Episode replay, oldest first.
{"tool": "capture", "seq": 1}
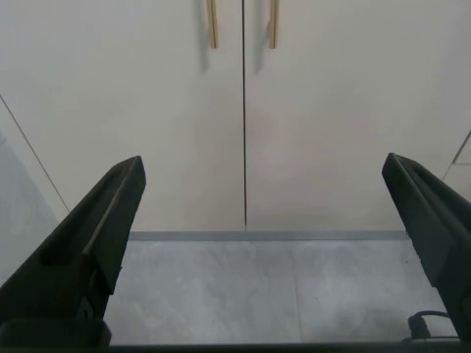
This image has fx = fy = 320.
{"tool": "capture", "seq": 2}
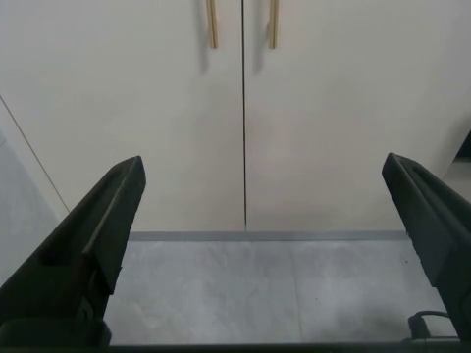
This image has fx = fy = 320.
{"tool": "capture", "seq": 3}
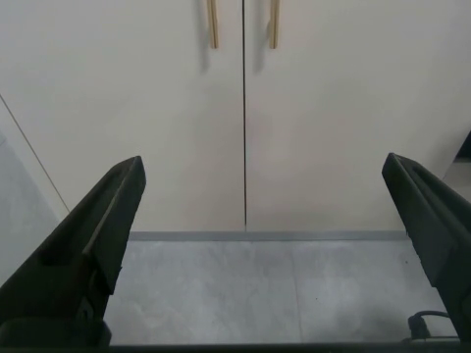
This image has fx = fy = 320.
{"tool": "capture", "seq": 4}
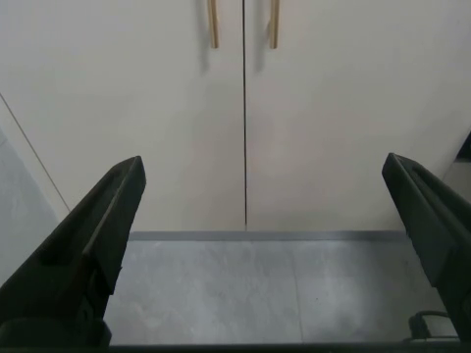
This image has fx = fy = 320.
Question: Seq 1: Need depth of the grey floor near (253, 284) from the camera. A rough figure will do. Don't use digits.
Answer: Seventy-nine centimetres.

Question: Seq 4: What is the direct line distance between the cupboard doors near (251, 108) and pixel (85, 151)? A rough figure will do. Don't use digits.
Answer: Thirty-three centimetres.

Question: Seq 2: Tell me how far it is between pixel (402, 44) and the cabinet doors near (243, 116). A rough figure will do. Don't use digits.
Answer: Twenty-seven centimetres.

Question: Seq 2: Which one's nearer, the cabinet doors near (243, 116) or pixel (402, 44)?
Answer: Pixel (402, 44).

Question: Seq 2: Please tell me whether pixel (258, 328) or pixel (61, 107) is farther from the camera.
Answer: Pixel (258, 328).

